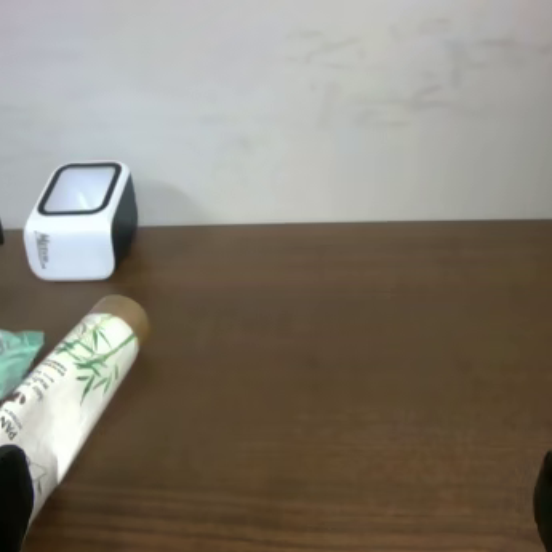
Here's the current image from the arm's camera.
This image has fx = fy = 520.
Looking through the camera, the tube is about 11 inches away.
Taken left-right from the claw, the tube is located 5 inches to the left.
